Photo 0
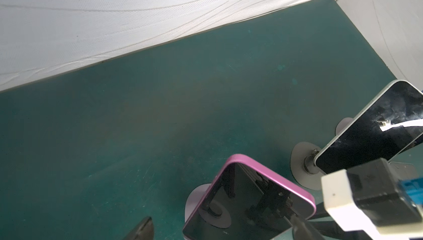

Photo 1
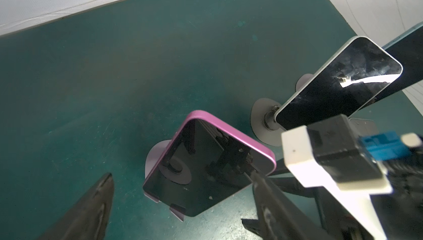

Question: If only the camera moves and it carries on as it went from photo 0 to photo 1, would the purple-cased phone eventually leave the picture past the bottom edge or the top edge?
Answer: the top edge

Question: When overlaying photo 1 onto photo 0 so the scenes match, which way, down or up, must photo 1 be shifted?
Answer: down

